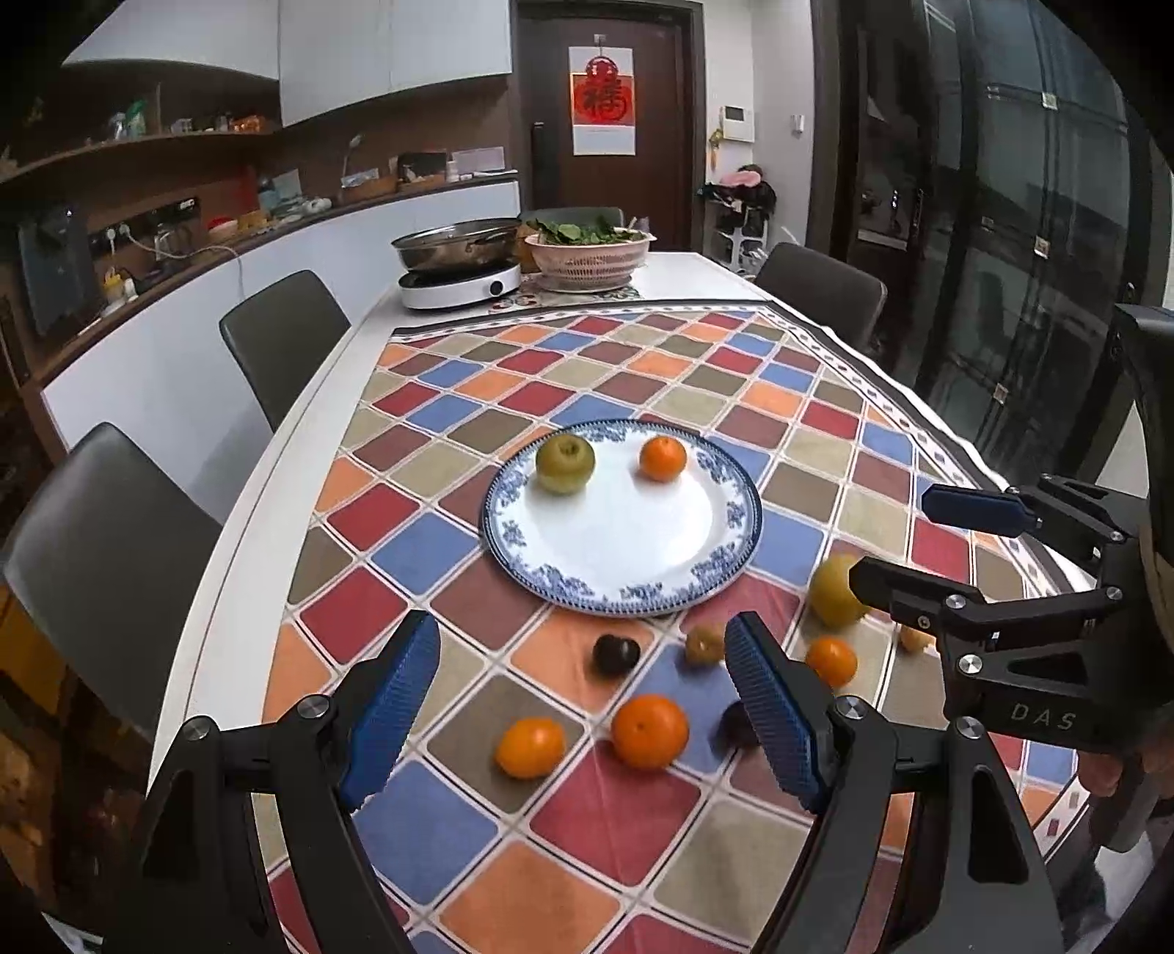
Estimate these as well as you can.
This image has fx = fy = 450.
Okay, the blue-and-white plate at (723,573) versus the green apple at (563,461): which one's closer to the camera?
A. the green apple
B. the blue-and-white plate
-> B
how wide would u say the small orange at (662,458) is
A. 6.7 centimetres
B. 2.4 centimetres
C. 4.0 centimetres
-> C
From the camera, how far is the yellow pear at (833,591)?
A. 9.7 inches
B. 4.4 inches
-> A
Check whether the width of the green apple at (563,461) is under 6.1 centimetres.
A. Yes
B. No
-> A
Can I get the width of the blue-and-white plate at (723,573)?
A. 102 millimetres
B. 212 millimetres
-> B
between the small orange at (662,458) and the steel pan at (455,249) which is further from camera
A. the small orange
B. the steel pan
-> B
